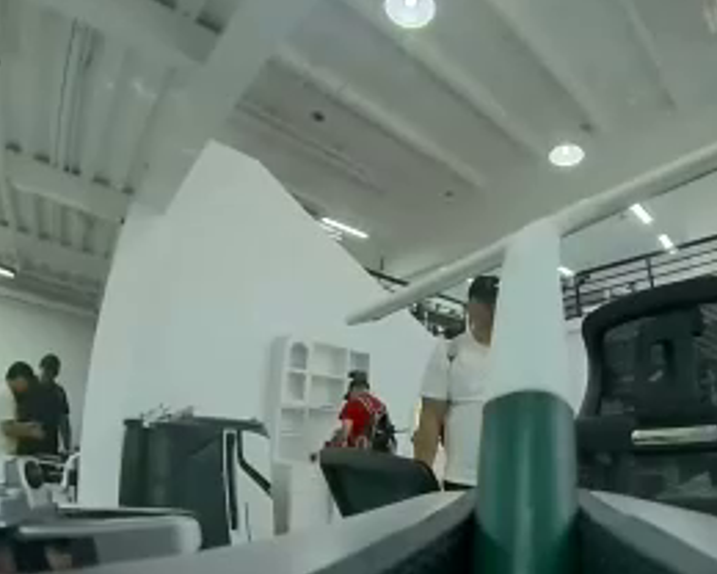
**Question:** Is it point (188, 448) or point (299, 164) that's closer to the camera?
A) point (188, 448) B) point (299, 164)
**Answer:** A

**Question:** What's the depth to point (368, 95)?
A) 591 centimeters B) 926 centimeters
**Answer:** A

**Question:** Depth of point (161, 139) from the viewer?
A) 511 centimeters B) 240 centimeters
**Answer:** B

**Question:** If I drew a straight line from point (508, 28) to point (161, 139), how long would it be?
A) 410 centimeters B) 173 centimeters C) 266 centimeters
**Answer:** A

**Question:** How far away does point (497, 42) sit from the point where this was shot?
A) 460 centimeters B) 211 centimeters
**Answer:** A

